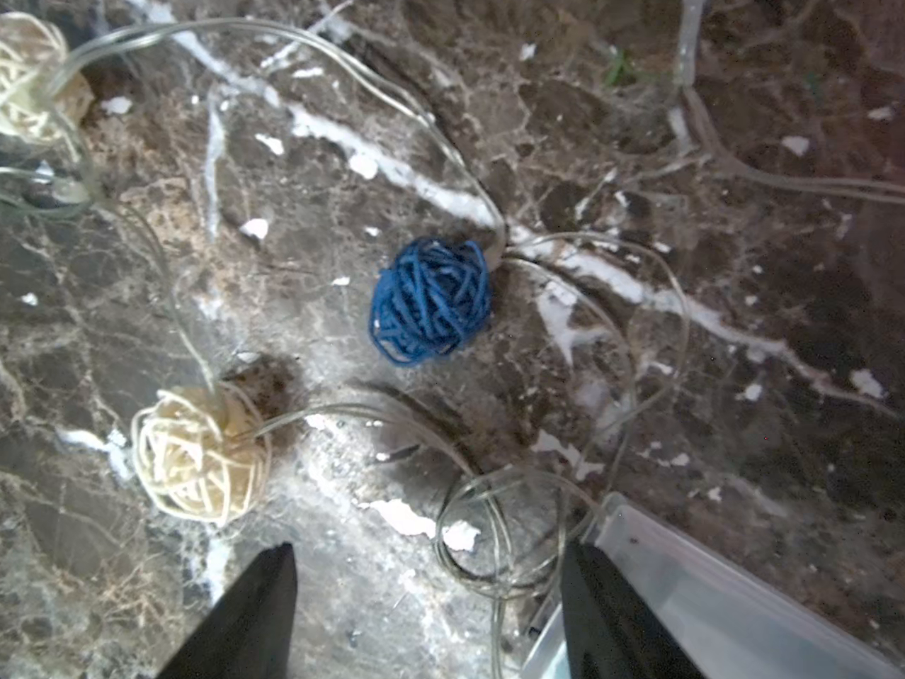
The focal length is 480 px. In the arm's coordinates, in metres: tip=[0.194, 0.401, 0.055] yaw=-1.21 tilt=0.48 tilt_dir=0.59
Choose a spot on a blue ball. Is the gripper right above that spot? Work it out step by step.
Blue ball: pixel (430, 300)
Spot straight below the gripper: (442, 496)
Offset right in the picture: about -0.001 m
Offset up in the picture: about 0.051 m
Picture right, in the arm's axes = (cos(yaw), sin(yaw)) = (cos(-1.21), sin(-1.21)) = (0.353, -0.936)
Picture up, in the arm's axes = (-sin(yaw), cos(yaw)) = (0.936, 0.353)
Move = offset right * picture right + offset up * picture up = -0.001 * (0.353, -0.936) + 0.051 * (0.936, 0.353) = (0.047, 0.019) m
New position = tip + move = (0.194, 0.401) + (0.047, 0.019) = (0.241, 0.420) m
Length of the move = sqrt(0.047^2 + 0.019^2) = 0.051 m
Lined up (within 0.02 m)? 0.051 >= 0.02, so no
